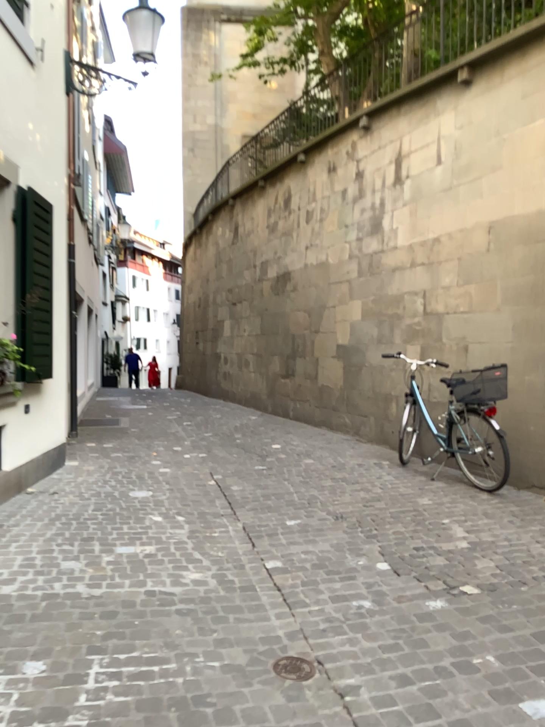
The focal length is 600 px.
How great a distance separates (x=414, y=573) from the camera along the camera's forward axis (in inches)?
129

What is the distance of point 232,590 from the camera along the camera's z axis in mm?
3068

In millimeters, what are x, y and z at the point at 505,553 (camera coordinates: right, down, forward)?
(1388, 1176, 3539)

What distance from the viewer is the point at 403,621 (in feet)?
8.95

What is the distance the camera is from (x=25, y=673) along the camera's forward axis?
2.21m

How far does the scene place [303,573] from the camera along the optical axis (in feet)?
10.9

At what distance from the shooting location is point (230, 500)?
4750mm

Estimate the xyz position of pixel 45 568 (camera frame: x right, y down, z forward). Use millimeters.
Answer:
(-1208, 1135, 3189)

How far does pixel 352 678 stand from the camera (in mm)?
2301

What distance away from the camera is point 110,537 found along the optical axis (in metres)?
3.73

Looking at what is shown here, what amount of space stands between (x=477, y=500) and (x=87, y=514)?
290cm

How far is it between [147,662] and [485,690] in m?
1.28

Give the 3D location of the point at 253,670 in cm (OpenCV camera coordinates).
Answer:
(-7, 123, 233)

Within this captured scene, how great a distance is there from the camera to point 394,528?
403cm
